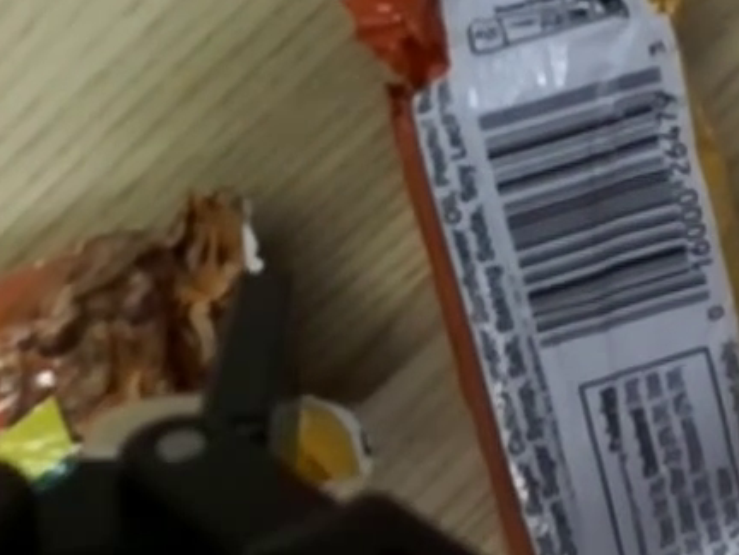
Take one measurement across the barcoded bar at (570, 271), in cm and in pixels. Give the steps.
Physical size: about 3.8 cm
Edge pixels: (441, 309), (721, 227)
Size in pixels = sqrt((721 - 441)^2 + (309 - 227)^2) = 292 px
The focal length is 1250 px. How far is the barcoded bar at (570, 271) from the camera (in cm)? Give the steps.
Distance from the camera = focal length * physical size / size in pixels = 1250 * 3.8 / 292 = 16.3 cm
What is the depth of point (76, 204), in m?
0.185
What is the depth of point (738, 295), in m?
0.165
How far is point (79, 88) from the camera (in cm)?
18.2
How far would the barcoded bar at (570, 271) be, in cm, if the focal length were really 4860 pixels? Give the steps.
Distance from the camera = focal length * physical size / size in pixels = 4860 * 3.8 / 292 = 63.2 cm
